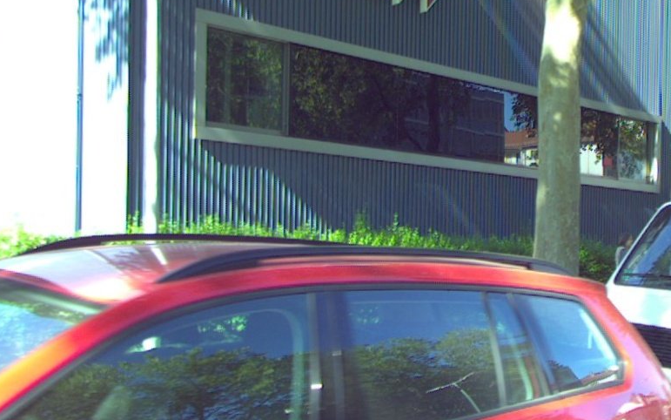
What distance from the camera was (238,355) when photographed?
363 cm

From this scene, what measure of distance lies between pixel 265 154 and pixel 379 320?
1131 centimetres

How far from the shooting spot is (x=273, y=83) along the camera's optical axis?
15.0 metres

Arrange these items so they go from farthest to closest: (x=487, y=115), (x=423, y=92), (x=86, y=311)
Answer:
(x=487, y=115)
(x=423, y=92)
(x=86, y=311)

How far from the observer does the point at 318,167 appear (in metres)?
14.9

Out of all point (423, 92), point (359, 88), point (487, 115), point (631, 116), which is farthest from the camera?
point (631, 116)

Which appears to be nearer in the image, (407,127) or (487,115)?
(407,127)

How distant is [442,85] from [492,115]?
5.13ft

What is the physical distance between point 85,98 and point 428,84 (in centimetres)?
648

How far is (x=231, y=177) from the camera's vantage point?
13712 mm

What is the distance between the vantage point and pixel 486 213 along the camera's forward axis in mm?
17677

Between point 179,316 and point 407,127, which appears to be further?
point 407,127

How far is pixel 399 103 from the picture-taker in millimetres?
16206

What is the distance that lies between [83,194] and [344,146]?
14.8ft

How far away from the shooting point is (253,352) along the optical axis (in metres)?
3.64

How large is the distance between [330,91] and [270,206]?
2.36 metres

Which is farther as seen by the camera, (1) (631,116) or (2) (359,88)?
(1) (631,116)

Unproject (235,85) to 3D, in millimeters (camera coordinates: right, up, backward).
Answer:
(-2002, 2363, -17419)

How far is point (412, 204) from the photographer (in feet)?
53.4

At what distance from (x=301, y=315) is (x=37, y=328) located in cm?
71

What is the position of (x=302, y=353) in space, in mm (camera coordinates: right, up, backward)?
(-148, -613, -3808)

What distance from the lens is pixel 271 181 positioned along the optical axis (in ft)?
46.7

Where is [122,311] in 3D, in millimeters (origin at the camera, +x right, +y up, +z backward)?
(-483, -221, -1953)
